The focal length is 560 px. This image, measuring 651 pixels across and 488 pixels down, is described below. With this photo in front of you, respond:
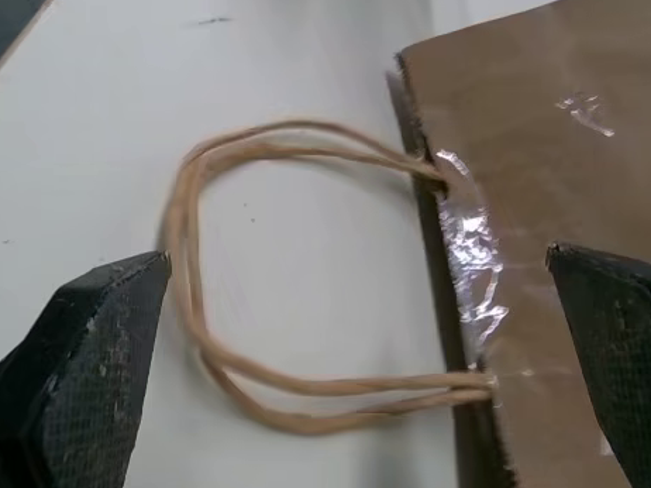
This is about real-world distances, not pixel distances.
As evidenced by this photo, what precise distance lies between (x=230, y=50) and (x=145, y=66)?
3.6 centimetres

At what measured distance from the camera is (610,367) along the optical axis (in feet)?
0.28

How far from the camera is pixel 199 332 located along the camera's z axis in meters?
0.13

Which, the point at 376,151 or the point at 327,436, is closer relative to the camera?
the point at 327,436

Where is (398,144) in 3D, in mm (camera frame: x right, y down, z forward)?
(28, -38, 213)

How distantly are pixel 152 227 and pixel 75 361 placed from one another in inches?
3.22

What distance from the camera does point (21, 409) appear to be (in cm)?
5.7

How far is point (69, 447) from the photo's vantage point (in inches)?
2.45

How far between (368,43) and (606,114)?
100 millimetres

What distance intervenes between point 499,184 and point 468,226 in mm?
19

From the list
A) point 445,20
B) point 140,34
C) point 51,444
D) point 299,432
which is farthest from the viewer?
point 445,20

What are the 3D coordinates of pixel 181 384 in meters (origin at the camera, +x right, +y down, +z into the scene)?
(-0.033, 0.032, 0.125)

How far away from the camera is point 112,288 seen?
0.08 m

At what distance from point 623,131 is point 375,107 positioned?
0.09 m

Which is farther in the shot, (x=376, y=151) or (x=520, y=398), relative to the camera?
(x=376, y=151)

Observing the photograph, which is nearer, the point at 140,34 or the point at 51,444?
the point at 51,444

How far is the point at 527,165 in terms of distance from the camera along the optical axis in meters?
0.19

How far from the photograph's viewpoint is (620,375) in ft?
0.27

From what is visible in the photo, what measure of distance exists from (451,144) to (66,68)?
0.13m

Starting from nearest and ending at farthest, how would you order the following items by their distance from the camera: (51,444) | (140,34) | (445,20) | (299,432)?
(51,444), (299,432), (140,34), (445,20)

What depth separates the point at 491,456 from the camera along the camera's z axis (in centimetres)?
15.0

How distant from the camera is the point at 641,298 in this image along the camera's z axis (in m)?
0.08

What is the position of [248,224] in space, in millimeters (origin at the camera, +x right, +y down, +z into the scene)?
(-22, -6, 159)
